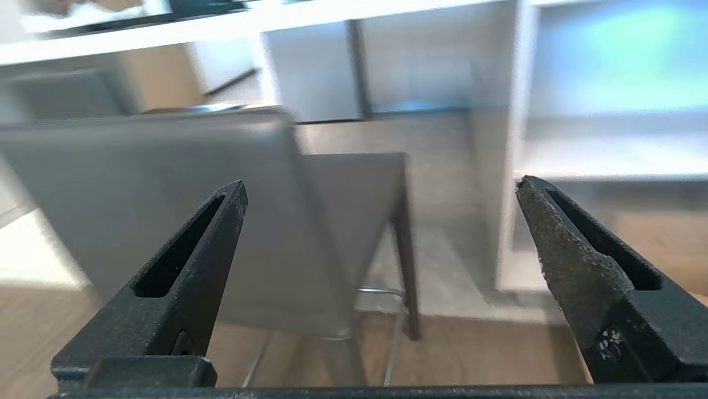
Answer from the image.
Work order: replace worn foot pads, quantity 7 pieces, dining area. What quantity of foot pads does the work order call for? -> The work order calls for 7 pieces.
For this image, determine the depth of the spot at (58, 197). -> Approximately 365 mm.
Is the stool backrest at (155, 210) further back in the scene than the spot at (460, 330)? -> No.
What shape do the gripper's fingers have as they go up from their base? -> They are wedge-shaped, tapering towards the tip.
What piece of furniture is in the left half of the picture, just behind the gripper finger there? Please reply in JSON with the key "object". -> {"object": "grey chair"}
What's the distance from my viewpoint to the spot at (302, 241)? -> It's 318 mm away.
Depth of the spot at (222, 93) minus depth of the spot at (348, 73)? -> by 1398 mm
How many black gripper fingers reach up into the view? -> Two black gripper fingers reach into the view.
